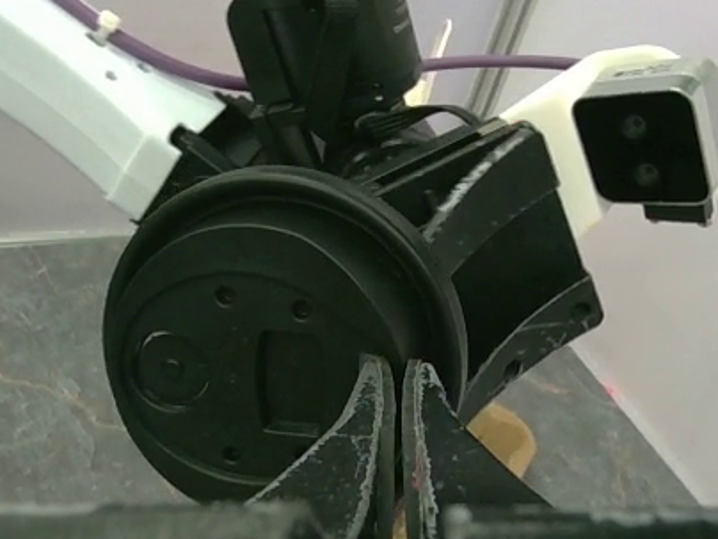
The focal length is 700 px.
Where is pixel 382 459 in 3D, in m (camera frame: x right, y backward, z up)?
(0.003, -0.094, -0.026)

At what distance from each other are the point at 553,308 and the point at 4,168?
76.6 centimetres

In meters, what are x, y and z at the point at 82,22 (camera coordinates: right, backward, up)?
(-0.121, -0.316, 0.109)

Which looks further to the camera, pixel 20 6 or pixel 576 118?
pixel 20 6

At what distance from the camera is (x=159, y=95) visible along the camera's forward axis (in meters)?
0.312

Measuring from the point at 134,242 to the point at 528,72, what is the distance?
85.9 cm

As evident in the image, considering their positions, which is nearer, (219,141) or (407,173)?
(407,173)

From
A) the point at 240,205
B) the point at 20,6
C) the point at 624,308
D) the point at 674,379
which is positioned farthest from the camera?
the point at 624,308

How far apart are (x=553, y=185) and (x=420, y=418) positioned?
0.403 ft

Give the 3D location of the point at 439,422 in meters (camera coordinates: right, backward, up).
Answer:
(0.013, -0.107, -0.024)

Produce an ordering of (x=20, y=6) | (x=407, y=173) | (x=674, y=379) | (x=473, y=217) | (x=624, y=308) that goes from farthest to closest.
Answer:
(x=624, y=308), (x=674, y=379), (x=20, y=6), (x=407, y=173), (x=473, y=217)

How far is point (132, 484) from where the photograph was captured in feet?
1.946

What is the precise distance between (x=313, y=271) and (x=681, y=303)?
0.708 meters

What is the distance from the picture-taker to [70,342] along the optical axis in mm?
698

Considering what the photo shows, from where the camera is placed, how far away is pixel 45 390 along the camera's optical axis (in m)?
0.648

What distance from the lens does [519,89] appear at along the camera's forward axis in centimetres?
95.2

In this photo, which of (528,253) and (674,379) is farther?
(674,379)

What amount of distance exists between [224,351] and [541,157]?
4.44 inches

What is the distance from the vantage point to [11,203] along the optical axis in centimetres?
85.0

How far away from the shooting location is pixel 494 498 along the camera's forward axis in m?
0.078

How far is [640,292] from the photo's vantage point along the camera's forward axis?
2.610 feet

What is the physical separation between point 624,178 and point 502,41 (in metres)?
0.776

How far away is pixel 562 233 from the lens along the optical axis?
219 millimetres
